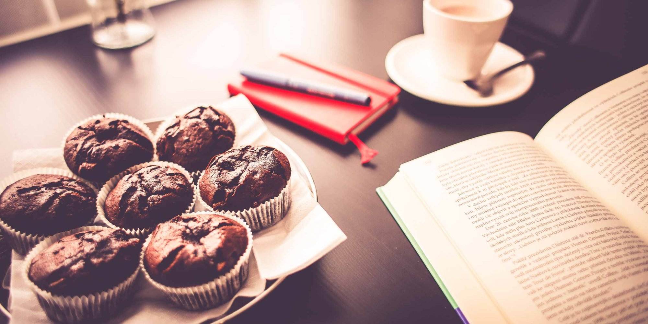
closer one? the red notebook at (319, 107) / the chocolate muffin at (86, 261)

It looks like the chocolate muffin is nearer.

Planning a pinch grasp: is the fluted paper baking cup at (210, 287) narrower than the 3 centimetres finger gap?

no

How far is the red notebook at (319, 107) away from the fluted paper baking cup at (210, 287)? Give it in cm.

20.2 centimetres or so.

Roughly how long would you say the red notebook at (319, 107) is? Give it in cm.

close to 14.4 centimetres

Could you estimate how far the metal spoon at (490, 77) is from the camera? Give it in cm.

49.3 centimetres from the camera.

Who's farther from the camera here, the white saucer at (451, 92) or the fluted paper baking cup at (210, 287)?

The white saucer, by depth.

